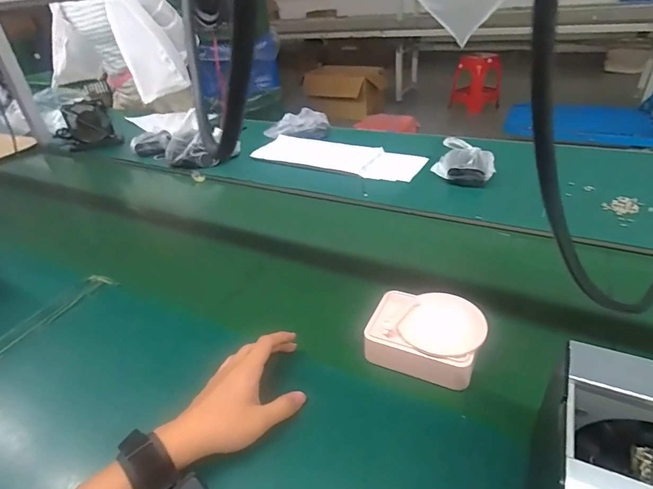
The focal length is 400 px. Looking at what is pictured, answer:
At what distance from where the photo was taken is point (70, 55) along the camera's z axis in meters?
1.509

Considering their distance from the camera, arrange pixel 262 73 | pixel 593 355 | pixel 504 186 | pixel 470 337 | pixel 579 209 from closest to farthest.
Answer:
pixel 593 355 → pixel 470 337 → pixel 579 209 → pixel 504 186 → pixel 262 73

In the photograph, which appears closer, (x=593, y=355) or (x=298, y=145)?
(x=593, y=355)

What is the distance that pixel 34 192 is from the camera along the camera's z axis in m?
1.232

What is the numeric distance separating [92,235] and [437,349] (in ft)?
4.614

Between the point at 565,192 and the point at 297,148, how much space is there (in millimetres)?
618

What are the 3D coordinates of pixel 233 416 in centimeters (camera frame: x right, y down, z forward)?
(-9.1, 17.0, 39.4)

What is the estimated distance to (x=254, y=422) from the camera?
0.401 m

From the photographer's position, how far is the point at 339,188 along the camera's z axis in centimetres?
86.6

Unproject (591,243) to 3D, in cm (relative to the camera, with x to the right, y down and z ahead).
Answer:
(41.8, -0.2, 63.1)

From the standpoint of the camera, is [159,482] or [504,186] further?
[504,186]

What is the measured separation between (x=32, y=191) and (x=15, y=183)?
0.056 meters

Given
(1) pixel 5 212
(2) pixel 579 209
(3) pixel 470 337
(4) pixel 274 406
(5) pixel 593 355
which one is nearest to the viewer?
(5) pixel 593 355

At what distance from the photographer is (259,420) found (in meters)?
0.403

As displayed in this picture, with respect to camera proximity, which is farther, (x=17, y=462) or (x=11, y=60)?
(x=11, y=60)

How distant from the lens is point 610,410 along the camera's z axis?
28.3 cm

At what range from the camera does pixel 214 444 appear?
1.252 feet

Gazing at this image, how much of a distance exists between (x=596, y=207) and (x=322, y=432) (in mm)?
616

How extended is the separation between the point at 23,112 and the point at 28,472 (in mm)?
1192

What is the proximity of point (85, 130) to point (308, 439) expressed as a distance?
1.236 meters

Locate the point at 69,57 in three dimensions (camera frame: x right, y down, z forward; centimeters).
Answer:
(-97.3, -70.7, 151.5)

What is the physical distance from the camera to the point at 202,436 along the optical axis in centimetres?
37.7

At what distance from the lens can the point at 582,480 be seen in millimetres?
227
